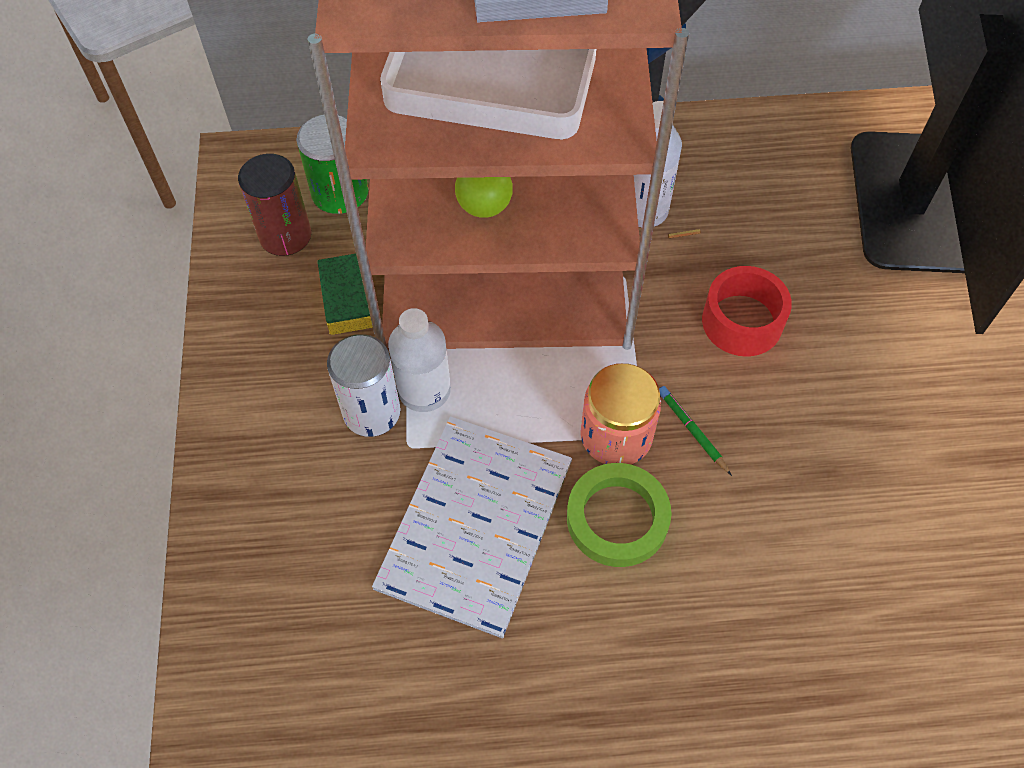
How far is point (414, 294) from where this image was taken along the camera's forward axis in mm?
1267

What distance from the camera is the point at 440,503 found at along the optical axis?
1.142 meters

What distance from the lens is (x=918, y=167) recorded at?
1286 mm

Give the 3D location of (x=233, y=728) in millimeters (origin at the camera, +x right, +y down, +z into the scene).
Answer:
(-275, 340, 1038)

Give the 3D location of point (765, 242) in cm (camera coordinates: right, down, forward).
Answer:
(31.9, -17.8, 132.2)

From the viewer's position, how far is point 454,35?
0.830 meters

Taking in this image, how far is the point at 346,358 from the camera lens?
1102 millimetres

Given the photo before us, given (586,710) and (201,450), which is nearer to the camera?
(586,710)

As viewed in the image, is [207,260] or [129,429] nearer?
[207,260]

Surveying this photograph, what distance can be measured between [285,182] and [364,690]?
1.890 ft

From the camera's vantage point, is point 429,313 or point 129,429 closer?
point 429,313

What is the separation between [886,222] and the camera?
4.345 feet

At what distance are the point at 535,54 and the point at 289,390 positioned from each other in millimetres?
475

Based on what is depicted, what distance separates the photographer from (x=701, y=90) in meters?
1.674

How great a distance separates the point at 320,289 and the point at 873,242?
2.259 feet

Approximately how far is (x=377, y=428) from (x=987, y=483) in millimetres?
679

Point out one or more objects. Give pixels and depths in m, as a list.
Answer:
- sponge [343,294]: 1.249 m
- pen [693,428]: 1.185 m

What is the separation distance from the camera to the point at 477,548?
3.665 feet
